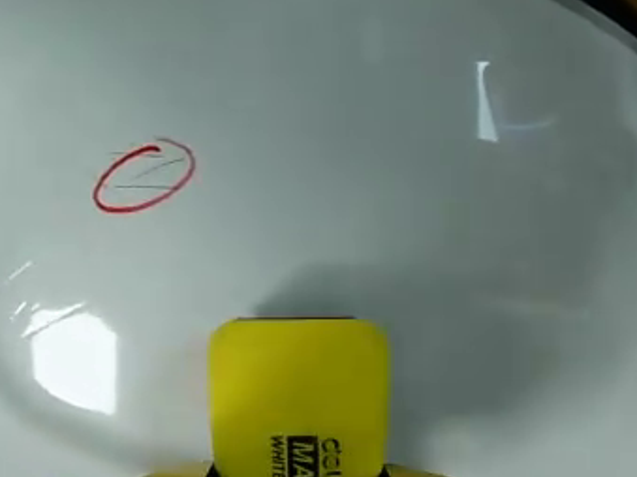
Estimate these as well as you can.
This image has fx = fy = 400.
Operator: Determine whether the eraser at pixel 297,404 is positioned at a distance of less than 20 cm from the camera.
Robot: Yes
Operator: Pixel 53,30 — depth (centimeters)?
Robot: 13.9
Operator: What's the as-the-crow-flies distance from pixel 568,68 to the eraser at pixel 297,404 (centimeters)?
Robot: 20.2
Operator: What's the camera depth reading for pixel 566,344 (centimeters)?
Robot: 15.2
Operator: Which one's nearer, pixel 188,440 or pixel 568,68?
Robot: pixel 188,440
